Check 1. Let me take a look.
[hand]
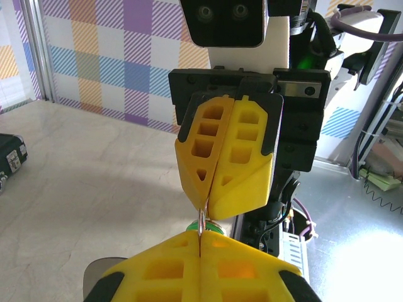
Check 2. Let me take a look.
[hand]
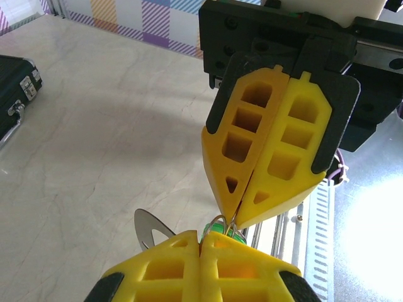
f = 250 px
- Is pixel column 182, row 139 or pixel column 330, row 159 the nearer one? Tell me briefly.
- Pixel column 330, row 159 is the nearer one.
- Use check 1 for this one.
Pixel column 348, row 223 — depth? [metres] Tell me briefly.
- I'd estimate 0.52 metres.
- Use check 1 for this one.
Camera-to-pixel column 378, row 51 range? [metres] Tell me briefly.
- Approximately 0.38 metres.
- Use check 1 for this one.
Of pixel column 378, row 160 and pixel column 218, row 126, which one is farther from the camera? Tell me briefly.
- pixel column 378, row 160
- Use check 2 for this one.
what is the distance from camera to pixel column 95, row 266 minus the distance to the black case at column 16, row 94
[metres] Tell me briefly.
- Looks like -0.12 metres.
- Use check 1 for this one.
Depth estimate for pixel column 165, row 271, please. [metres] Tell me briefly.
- That's 0.07 metres.
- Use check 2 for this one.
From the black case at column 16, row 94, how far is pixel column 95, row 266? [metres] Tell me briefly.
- Somewhere around 0.34 metres.
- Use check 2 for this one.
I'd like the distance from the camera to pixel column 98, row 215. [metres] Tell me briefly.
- Roughly 0.36 metres from the viewpoint.
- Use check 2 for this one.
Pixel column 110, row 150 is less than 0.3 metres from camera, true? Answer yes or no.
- No.
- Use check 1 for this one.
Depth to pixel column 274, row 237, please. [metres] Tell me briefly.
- I'd say 0.46 metres.
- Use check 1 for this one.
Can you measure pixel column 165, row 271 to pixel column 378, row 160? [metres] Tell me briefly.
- My estimate is 0.81 metres.
